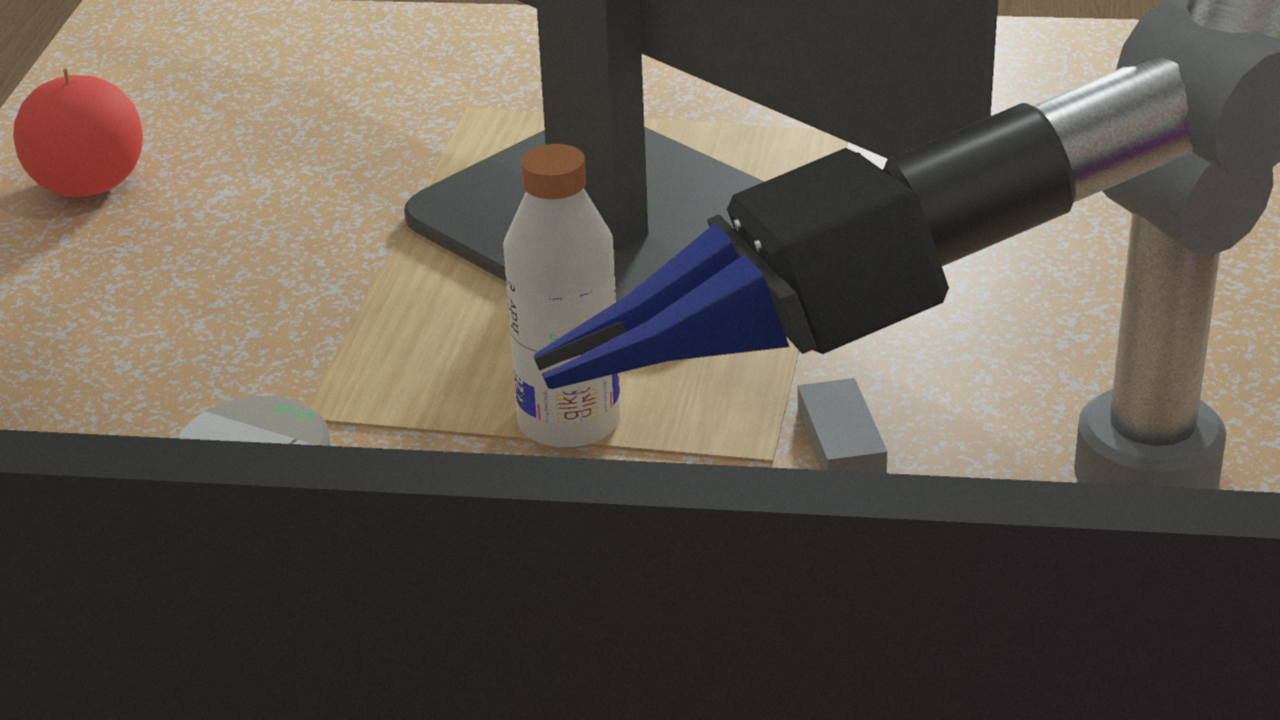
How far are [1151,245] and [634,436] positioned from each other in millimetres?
279

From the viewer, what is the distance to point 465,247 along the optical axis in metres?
1.24

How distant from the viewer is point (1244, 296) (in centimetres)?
119.6

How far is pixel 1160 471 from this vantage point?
1022 millimetres

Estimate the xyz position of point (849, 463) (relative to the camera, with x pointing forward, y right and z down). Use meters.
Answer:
(1.067, 0.102, 0.050)

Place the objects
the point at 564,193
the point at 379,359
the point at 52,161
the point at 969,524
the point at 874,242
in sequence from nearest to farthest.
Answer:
the point at 969,524
the point at 874,242
the point at 564,193
the point at 379,359
the point at 52,161

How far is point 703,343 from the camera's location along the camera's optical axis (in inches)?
31.82

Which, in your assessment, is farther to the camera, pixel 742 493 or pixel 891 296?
pixel 891 296

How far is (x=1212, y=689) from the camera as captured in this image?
61.7 cm

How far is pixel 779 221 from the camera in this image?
817 millimetres

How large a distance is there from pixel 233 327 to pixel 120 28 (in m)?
0.40

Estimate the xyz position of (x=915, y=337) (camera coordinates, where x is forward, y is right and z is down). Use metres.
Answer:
(1.174, 0.147, -0.012)

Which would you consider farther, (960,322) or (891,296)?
(960,322)

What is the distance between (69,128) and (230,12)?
278 millimetres

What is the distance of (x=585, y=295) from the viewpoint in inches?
41.47

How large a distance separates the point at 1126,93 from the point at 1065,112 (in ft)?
0.08

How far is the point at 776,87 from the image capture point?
3.668 feet
